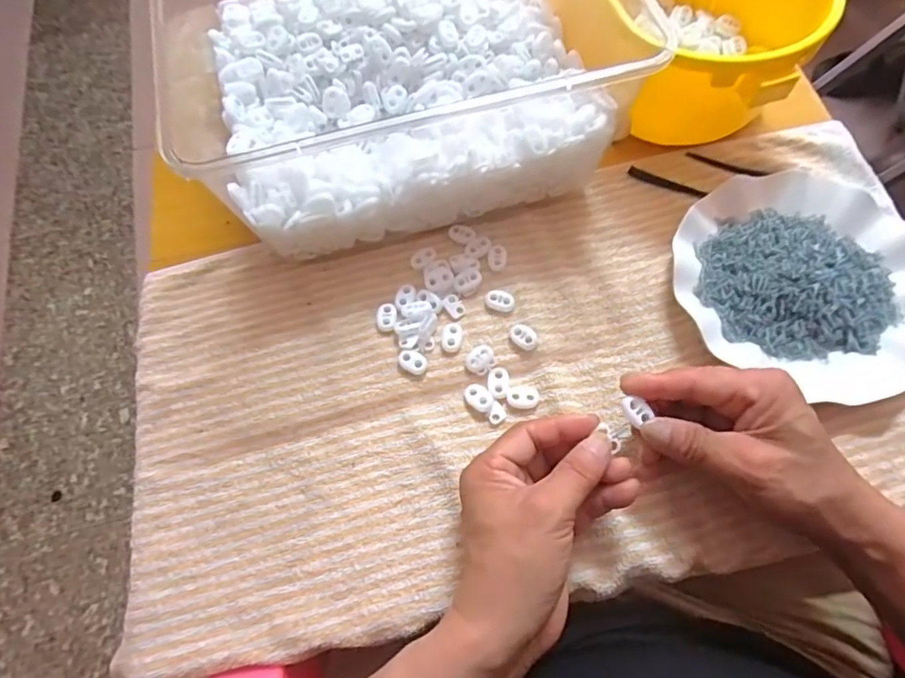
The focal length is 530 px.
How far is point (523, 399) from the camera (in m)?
0.369
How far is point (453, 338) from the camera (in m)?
0.389
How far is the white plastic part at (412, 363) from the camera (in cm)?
38.5
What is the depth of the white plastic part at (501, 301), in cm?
40.1
